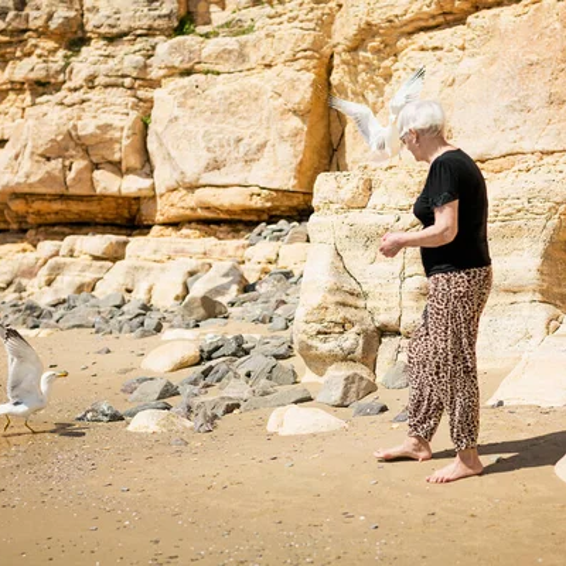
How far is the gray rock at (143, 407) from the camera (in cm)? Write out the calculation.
Opposite edges: (122, 414), (170, 404)
Real size ≈ 38.8 cm
Size in the image = √((170 − 122)² + (414 − 404)²) = 49 px
Focal length ≈ 850 px
Depth = focal length × real size ÷ size in the image = 850 × 38.8 ÷ 49 = 673.1 cm
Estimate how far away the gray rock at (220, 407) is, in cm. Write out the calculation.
Opposite edges: (192, 407), (240, 407)
Real size ≈ 34.9 cm
Size in the image = 240 − 192 = 48 px
Depth = focal length × real size ÷ size in the image = 850 × 34.9 ÷ 48 = 618.0 cm
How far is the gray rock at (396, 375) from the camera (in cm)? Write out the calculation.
Opposite edges: (395, 361), (395, 389)
Real size ≈ 20.8 cm
Size in the image = 389 − 361 = 28 px
Depth = focal length × real size ÷ size in the image = 850 × 20.8 ÷ 28 = 631.4 cm
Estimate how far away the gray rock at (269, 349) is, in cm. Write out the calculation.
Opposite edges: (251, 350), (292, 350)
Real size ≈ 39.0 cm
Size in the image = 292 − 251 = 41 px
Depth = focal length × real size ÷ size in the image = 850 × 39.0 ÷ 41 = 808.5 cm
